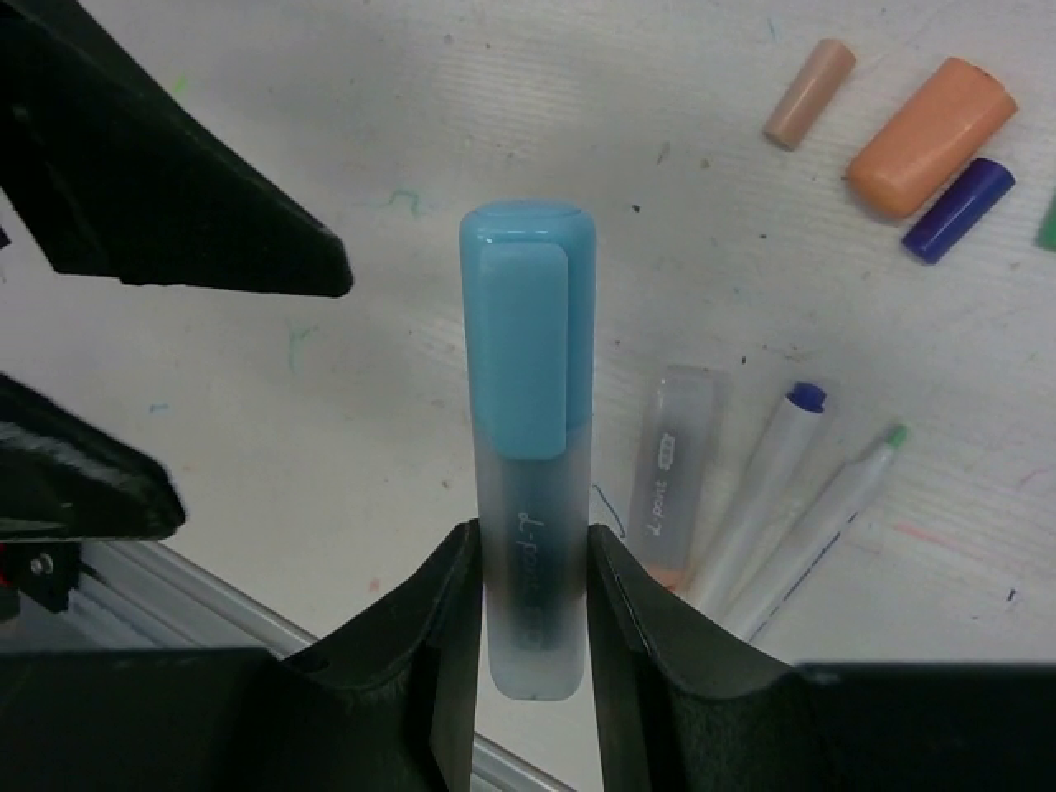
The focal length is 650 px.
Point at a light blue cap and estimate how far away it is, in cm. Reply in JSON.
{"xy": [525, 248], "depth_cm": 10.4}
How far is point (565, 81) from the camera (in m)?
0.233
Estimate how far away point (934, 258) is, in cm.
19.2
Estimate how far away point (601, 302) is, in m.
0.244
